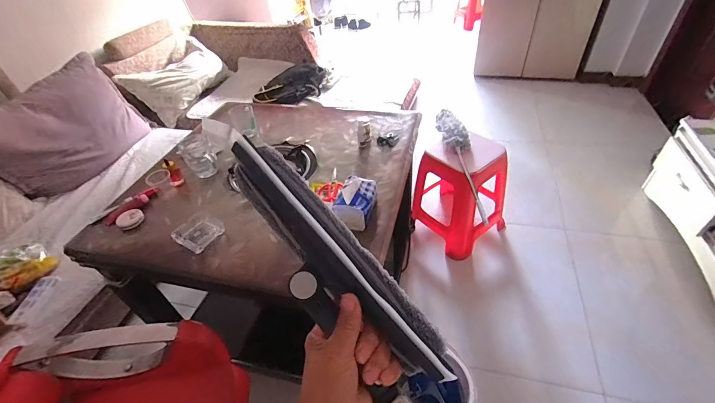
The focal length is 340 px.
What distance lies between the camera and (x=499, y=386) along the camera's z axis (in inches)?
47.85

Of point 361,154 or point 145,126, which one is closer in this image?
point 361,154

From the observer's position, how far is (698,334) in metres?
1.25

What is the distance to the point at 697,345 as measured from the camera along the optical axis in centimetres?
123.5

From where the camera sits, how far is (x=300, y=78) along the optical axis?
7.444ft

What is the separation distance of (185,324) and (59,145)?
4.625 ft

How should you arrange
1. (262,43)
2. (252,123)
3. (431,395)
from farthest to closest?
(262,43), (252,123), (431,395)

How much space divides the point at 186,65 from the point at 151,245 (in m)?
1.73

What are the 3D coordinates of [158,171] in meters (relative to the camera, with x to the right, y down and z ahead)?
(-0.626, -0.094, 1.066)

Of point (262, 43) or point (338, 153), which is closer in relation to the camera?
point (338, 153)

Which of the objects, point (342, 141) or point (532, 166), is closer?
point (342, 141)

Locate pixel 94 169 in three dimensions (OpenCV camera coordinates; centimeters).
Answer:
(-142.3, -17.3, 183.4)

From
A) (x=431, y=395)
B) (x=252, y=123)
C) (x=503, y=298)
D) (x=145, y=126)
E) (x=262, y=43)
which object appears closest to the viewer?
(x=431, y=395)

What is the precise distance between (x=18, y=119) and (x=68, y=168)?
27.9cm

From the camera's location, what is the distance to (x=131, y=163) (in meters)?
1.86

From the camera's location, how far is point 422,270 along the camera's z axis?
5.553 feet

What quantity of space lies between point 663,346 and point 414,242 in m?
1.06

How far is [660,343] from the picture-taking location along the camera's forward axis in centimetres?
132.6

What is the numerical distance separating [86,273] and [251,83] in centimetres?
168.9

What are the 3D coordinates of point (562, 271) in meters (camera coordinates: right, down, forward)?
(0.984, 0.337, 1.627)

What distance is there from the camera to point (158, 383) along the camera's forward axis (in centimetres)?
93.6

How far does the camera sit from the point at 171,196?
1.11 metres

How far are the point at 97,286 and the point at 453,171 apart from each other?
4.928 feet
